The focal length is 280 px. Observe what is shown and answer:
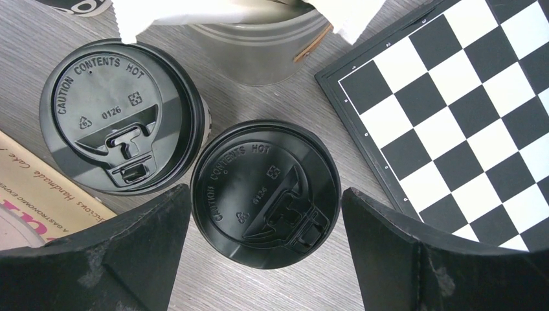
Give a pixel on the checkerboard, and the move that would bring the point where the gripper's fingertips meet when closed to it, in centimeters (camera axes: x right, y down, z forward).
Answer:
(466,97), offset (17.8, -7.3, 9.9)

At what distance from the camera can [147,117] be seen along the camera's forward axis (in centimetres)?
15.1

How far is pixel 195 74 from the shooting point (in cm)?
26.2

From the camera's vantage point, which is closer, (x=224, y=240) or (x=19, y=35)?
(x=224, y=240)

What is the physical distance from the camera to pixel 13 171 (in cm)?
24.1

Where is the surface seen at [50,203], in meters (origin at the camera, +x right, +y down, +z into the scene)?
(-0.188, 0.038, 0.236)

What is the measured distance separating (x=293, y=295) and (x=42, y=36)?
348mm

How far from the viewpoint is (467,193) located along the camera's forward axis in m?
0.258

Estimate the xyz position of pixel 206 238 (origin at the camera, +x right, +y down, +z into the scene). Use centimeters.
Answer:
(-3.6, 4.4, 15.5)

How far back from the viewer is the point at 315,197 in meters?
0.149

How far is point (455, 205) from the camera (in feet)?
0.852

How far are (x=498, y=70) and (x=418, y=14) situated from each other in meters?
0.088

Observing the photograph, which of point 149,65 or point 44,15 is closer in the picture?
point 149,65

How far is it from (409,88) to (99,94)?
23.8 centimetres

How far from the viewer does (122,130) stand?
0.152m

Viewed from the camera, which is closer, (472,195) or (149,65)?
(149,65)

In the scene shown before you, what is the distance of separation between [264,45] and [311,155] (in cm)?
5.9

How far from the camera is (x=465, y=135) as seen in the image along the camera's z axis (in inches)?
9.93
